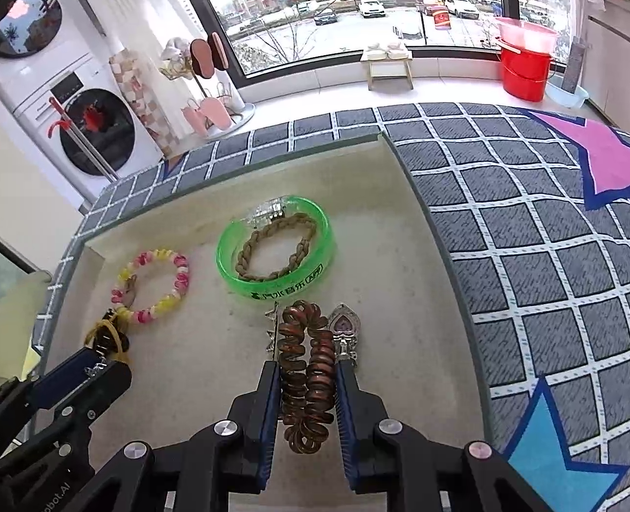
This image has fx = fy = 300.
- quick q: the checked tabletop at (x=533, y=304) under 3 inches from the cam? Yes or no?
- no
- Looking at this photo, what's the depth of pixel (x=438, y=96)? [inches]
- Roughly 52.2 inches.
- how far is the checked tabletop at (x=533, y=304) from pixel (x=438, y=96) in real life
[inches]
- About 62.0 inches.
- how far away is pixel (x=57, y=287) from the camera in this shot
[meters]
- It's about 0.263 meters away.
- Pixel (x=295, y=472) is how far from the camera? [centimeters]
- It's about 11.1 centimeters away.
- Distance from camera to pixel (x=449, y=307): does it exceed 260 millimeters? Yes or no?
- no
